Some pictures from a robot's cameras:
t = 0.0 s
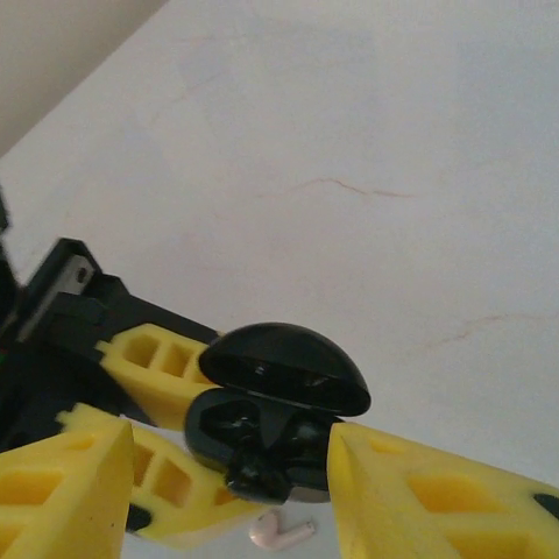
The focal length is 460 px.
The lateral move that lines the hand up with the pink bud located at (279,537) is 2.6 centimetres to the right.
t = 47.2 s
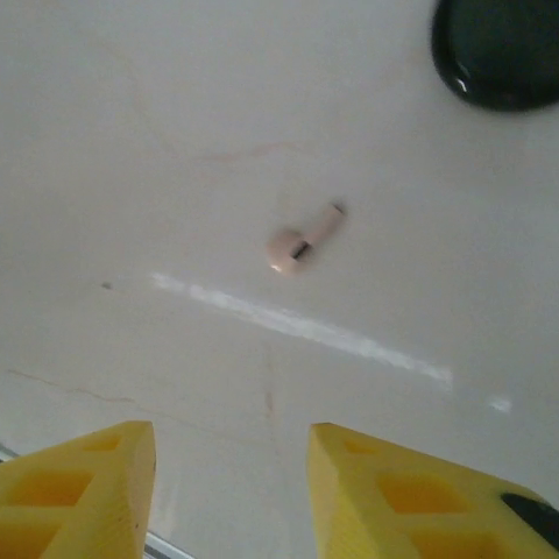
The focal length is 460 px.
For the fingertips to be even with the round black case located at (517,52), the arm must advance 6.3 centimetres.
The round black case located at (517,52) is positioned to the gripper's right.
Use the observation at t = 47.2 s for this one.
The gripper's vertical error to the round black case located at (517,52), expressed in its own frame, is 7.2 centimetres up.
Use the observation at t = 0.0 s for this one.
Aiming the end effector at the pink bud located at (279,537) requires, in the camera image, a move down.
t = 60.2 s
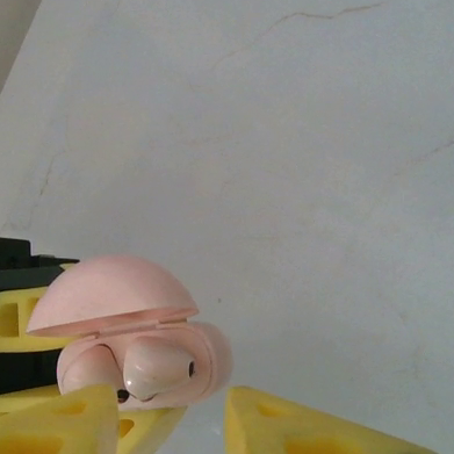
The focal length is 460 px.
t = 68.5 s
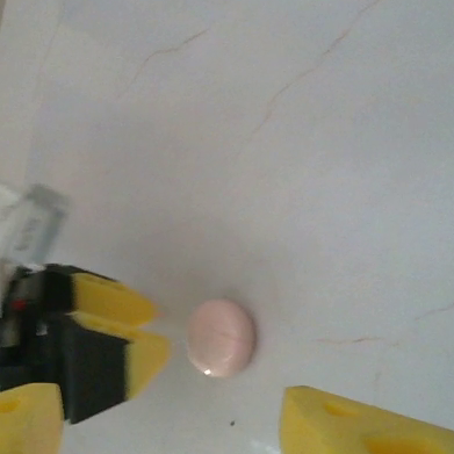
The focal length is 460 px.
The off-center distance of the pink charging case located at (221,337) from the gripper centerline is 3.3 centimetres to the right.
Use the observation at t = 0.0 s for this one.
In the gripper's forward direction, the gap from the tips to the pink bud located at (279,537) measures 8.0 centimetres.
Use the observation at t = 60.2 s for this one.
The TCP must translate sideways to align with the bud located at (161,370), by 0.2 centimetres to the left.
